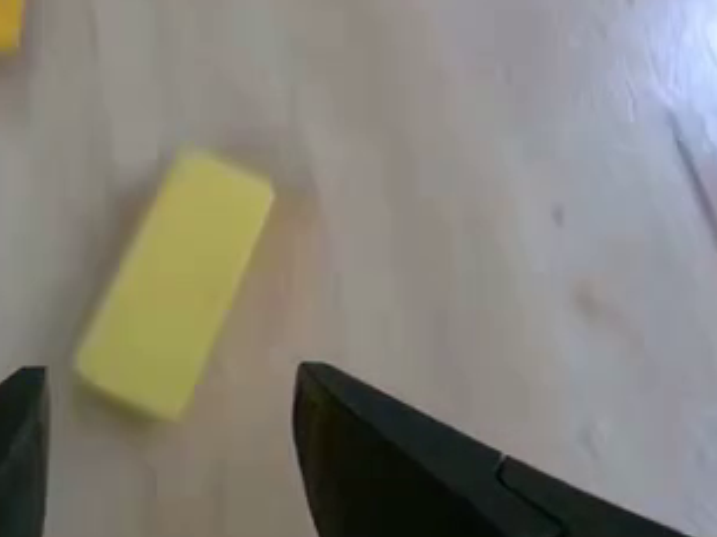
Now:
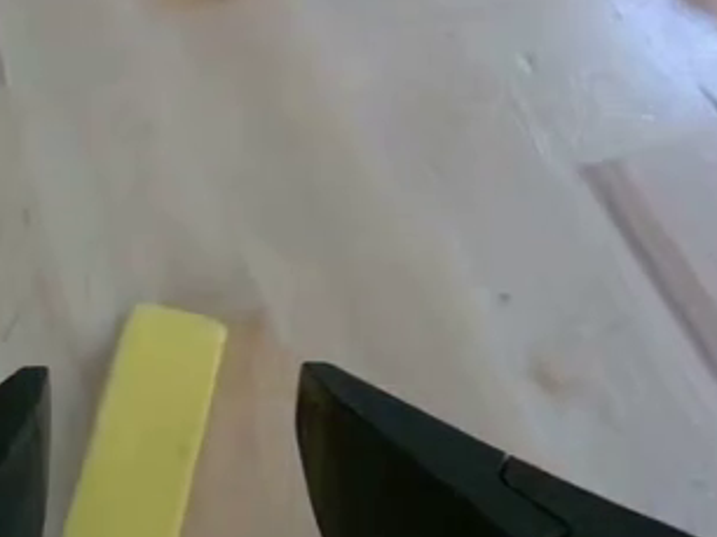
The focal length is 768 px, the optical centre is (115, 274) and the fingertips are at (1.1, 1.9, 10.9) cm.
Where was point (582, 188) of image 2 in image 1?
[659, 131]
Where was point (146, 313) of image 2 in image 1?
[192, 162]
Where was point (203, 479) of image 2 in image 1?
[230, 330]
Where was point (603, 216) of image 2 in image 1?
[676, 162]
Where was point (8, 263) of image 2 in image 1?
[57, 81]
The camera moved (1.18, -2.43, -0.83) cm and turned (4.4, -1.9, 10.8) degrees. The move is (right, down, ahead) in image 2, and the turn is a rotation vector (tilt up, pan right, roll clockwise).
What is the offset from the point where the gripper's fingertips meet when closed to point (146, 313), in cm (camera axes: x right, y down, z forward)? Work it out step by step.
In image 1: (192, 162)
Lens distortion: small
With the camera's turn undone = (192, 162) rotated by (-4.4, 1.9, -10.8) degrees = (200, 206)
Parallax in y = 206 - 313 = -107 px
Pixels from centre = 206 - 274 = -68 px
Depth = (focal length * move down - pixels from centre * move ahead) / parallax = (768 * (-2.43) - (-68) * (-0.83)) / (-107) = (-1866.24 - 56.44) / (-107) = -1922.68 / (-107) = 18.0 cm
Right of the camera = (x - centre x) * depth / focal length = (146 - 115) * 18.0 / 768 = 0.7 cm
Down from the camera = (y - centre y) * depth / focal length = (313 - 274) * 18.0 / 768 = 0.9 cm
Offset = (right, down, depth) - fingertips = (0.7, 0.9, 18.0) - (1.1, 1.9, 10.9) = (-0.4, -1.0, 7.1) cm
Between the fingers? no
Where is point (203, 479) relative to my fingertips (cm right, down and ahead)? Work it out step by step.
In image 1: (230, 330)
Lens distortion: small
With the camera's turn undone = (230, 330) rotated by (-4.4, 1.9, -10.8) degrees = (271, 365)
Parallax in y = 365 - 479 = -114 px
Pixels from centre = 365 - 274 = 91 px
Depth = (focal length * move down - pixels from centre * move ahead) / parallax = (768 * (-2.43) - 91 * (-0.83)) / (-114) = (-1866.24 - (-75.53)) / (-114) = -1790.71 / (-114) = 15.7 cm
Right of the camera = (x - centre x) * depth / focal length = (203 - 115) * 15.7 / 768 = 1.8 cm
Down from the camera = (y - centre y) * depth / focal length = (479 - 274) * 15.7 / 768 = 4.2 cm
Offset = (right, down, depth) - fingertips = (1.8, 4.2, 15.7) - (1.1, 1.9, 10.9) = (0.7, 2.3, 4.8) cm
Between the fingers? no
